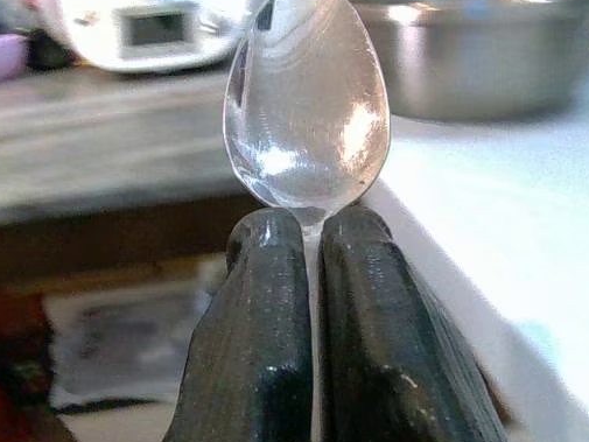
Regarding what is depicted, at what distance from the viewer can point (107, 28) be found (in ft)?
2.221

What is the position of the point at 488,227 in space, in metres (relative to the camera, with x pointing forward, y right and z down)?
(0.277, 0.111, 0.004)

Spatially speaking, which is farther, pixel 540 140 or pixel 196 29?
pixel 196 29

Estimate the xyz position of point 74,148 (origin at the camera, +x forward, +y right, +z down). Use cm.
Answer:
(43.9, -21.2, -6.9)

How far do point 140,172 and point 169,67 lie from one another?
0.356 metres

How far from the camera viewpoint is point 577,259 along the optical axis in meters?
0.244

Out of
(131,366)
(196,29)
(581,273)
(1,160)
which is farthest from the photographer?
(131,366)

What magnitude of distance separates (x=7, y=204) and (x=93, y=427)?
62.8 centimetres

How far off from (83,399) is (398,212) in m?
0.705

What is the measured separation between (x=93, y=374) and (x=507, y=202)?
2.481 ft

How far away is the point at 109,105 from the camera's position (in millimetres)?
570

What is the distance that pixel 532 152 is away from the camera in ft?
1.204

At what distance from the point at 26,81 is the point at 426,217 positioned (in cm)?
74.9

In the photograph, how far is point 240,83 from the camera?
0.426ft

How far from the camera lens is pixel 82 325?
2.942 feet

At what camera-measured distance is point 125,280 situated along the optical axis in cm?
95.0

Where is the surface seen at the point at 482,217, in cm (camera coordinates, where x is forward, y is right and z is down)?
(28.8, 11.2, -0.2)

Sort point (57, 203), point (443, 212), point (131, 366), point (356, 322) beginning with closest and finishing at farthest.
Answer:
point (356, 322) < point (443, 212) < point (57, 203) < point (131, 366)

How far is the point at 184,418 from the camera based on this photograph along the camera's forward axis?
2.17 inches

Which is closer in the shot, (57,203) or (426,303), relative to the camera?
(426,303)

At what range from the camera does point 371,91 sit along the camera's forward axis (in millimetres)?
123

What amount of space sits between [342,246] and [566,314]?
0.571 feet

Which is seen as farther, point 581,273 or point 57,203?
point 57,203
